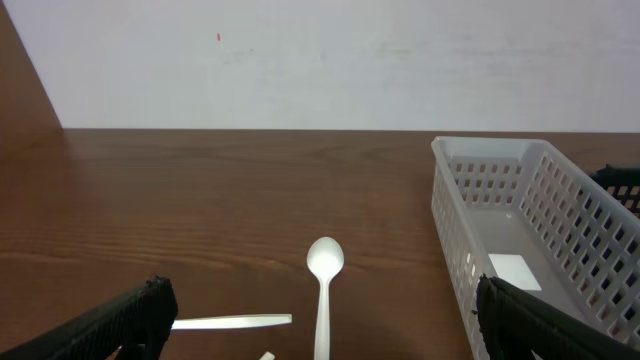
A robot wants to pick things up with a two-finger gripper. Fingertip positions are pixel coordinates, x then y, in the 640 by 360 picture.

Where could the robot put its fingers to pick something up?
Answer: [[297, 260], [353, 261]]

